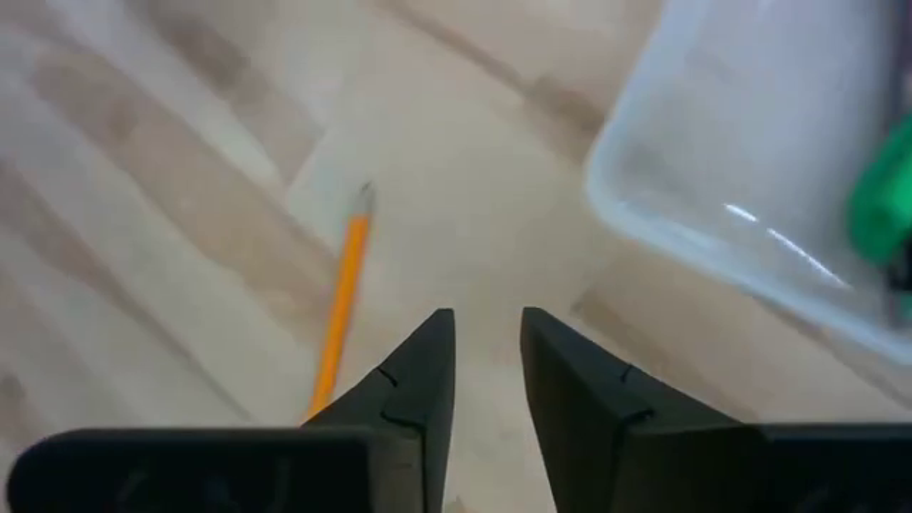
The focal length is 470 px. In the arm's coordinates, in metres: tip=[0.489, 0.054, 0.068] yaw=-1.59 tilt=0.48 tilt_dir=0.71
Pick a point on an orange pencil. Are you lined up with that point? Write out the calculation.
Orange pencil: at (359, 223)
Where the gripper would land: (542, 300)
Error right in the picture ≈ -0.076 m
Error up in the picture ≈ 0.030 m
Picture right, in the arm's axes = (cos(yaw), sin(yaw)) = (cos(-1.59), sin(-1.59)) = (-0.019, -1.000)
Picture up, in the arm's axes = (-sin(yaw), cos(yaw)) = (1.000, -0.019)
Move = error right × picture right + error up × picture up = -0.076 × (-0.019, -1.000) + 0.030 × (1.000, -0.019) = (0.031, 0.075) m
Goal = tip + move = (0.489, 0.054) + (0.031, 0.075) = (0.520, 0.129) m
Distance to move = √(0.031² + 0.075²) = 0.081 m
Lined up (within 0.02 m)? 0.081 ≥ 0.02, so no
